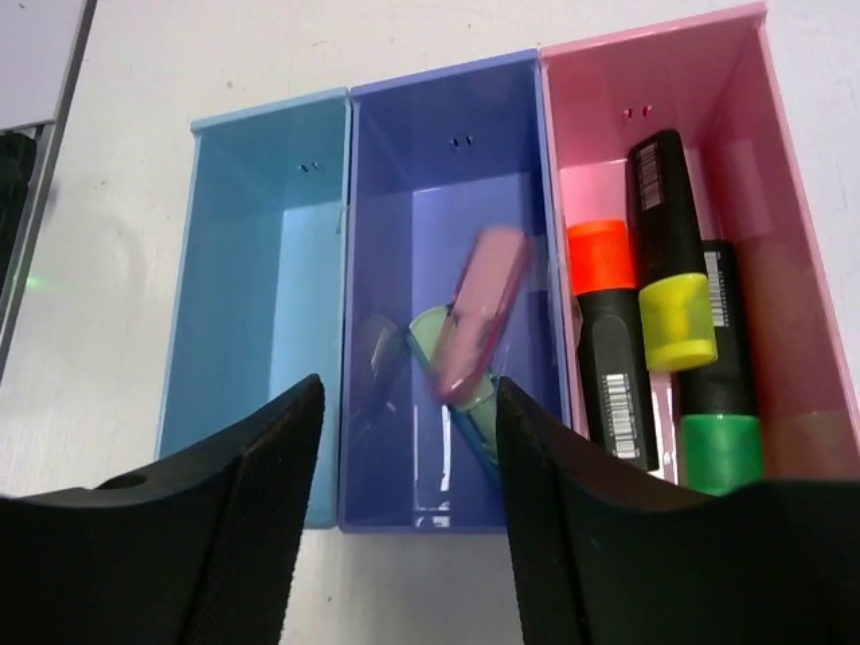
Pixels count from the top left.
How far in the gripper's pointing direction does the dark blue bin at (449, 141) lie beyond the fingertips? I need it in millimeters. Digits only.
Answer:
133
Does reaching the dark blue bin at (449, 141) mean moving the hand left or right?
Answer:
right
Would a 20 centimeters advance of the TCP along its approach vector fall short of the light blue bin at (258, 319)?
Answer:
No.
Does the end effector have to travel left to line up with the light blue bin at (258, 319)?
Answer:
Yes.
